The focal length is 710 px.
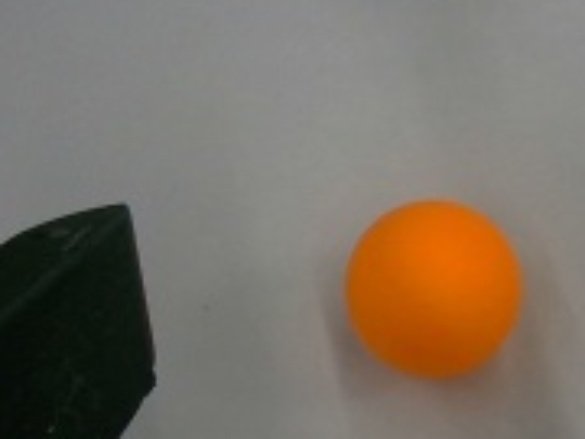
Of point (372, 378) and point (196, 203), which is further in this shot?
point (196, 203)

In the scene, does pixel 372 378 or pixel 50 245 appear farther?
pixel 372 378

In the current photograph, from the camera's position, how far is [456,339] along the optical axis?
0.483 feet

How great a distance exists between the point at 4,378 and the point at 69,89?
17.6 cm

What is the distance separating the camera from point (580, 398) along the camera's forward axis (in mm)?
161

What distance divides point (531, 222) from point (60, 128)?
5.48 inches

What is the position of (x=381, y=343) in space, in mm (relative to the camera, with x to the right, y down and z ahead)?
(20, 27, 154)

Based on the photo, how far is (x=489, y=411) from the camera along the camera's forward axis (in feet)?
0.54

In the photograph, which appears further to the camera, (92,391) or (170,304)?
(170,304)

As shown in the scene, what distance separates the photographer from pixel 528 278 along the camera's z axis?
6.98 inches

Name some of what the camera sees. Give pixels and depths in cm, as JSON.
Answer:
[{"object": "ball", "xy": [433, 287], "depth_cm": 14.7}]

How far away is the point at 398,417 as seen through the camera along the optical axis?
0.550 feet

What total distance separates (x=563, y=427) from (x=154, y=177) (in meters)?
0.13

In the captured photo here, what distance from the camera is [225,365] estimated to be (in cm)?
18.2

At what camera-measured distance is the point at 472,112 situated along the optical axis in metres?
0.20

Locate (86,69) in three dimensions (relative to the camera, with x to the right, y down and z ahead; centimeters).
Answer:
(-6.1, -4.5, 23.4)

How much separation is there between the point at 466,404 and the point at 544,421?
1.9 centimetres

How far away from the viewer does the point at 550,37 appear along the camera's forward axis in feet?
0.70
